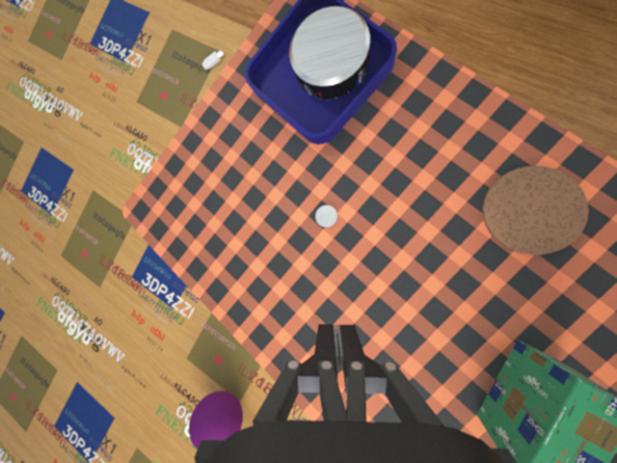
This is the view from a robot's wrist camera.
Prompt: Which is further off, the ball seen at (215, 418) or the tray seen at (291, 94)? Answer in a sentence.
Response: It would be the tray.

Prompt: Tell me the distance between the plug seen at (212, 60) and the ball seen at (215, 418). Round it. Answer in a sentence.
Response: They're about 42 cm apart.

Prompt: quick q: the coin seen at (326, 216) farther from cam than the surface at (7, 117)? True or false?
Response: false

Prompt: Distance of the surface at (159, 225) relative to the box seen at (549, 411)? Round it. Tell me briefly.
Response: About 43 cm, straight-line.

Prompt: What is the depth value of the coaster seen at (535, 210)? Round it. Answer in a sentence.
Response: The depth is 25 cm.

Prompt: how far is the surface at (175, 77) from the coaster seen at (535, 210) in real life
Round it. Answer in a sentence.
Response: They're about 46 cm apart.

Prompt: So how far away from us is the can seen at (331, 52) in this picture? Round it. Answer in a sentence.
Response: I'd say 26 cm.

